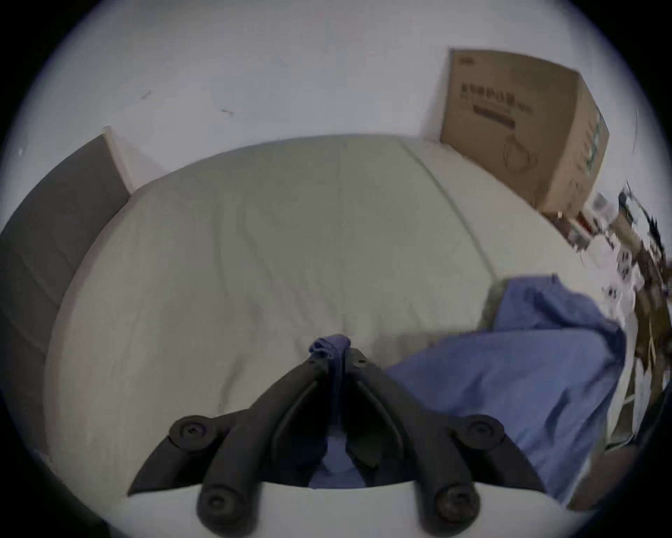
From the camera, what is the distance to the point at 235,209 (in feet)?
1.041

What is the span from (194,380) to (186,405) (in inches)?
1.08

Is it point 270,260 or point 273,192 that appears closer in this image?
point 270,260

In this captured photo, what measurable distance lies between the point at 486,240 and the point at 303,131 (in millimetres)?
742

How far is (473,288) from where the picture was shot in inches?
8.06

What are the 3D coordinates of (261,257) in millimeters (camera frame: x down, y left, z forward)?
(-16, 94, 240)

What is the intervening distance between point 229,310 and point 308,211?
7.46 inches

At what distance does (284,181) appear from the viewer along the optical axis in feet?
1.248

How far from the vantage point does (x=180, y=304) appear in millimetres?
194

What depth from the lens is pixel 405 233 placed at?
0.268 metres

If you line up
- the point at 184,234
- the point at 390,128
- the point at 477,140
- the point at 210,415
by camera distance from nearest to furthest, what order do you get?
the point at 210,415 → the point at 184,234 → the point at 477,140 → the point at 390,128

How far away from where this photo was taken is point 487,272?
0.725 feet

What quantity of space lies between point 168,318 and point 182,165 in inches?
31.89

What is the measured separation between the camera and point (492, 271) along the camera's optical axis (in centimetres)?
22.2

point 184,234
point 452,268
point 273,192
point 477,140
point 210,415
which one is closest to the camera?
point 210,415

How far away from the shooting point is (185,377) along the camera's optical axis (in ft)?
0.459

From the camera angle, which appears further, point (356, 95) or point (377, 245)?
point (356, 95)

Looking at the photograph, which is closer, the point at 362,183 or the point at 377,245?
the point at 377,245

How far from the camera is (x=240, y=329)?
178mm

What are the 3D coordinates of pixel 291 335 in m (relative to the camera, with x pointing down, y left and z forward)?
(0.061, 0.042, 0.175)

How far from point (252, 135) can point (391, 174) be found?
59.6 cm

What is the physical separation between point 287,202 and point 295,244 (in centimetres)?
11.1

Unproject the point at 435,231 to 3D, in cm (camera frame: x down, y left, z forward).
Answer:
(-5.8, -14.9, 27.3)
